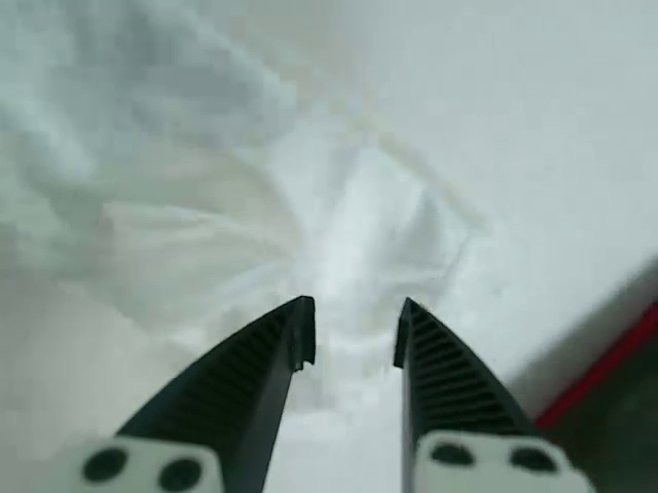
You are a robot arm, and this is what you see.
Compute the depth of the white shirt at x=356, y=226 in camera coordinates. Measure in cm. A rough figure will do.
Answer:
20cm from the camera.
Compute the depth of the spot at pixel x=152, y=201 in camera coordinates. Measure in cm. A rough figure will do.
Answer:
19cm from the camera.
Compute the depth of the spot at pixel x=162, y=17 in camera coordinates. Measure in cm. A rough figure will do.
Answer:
17cm from the camera.
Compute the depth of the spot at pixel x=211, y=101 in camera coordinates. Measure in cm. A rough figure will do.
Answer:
18cm from the camera.
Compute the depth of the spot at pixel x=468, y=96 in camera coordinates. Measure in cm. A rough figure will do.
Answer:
19cm from the camera.
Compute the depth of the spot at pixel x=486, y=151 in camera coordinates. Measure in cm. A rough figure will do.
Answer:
20cm from the camera.
